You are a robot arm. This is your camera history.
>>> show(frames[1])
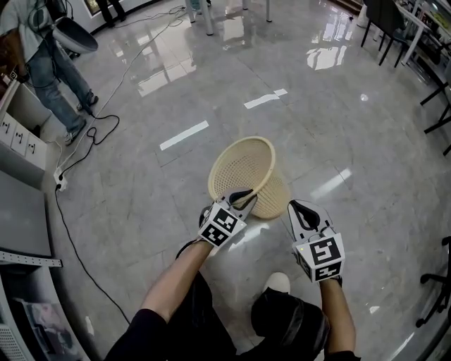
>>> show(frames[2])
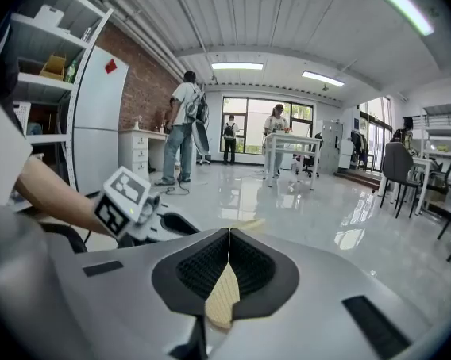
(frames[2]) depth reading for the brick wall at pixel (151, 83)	1.9 m.
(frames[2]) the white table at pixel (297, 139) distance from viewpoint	1.5 m.
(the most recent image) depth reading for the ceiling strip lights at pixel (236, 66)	2.1 m.
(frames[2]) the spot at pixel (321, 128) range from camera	3.1 m.
